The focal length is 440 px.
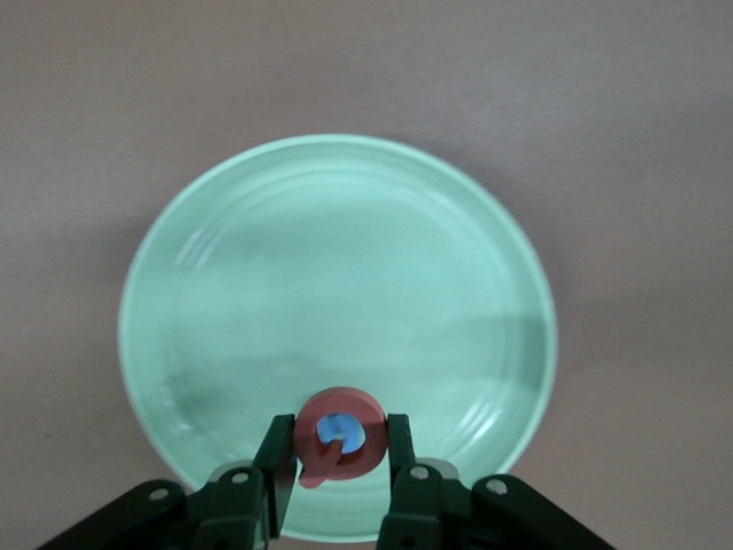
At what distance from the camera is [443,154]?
206mm

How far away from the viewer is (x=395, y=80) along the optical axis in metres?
0.200

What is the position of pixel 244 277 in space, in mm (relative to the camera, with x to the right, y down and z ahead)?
(-61, 1, 218)

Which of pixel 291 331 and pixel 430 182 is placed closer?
pixel 430 182

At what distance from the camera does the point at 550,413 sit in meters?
0.233

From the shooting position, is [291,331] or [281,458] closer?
[281,458]

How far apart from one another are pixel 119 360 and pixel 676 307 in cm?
28.8

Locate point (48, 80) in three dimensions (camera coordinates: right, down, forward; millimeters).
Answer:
(-150, -92, 206)

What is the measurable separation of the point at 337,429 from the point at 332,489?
10.1 cm

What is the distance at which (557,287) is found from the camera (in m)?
0.218

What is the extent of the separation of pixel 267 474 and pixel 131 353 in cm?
11.6

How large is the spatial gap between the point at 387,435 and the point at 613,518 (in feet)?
0.590

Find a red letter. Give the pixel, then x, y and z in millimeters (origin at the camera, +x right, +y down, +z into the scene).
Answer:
(340, 439), at (-10, 57, 155)

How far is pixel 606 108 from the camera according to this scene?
0.200 metres

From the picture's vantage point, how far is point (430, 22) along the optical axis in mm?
195

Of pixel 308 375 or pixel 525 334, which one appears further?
pixel 308 375

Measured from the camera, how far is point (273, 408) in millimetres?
232

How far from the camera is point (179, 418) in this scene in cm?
21.9
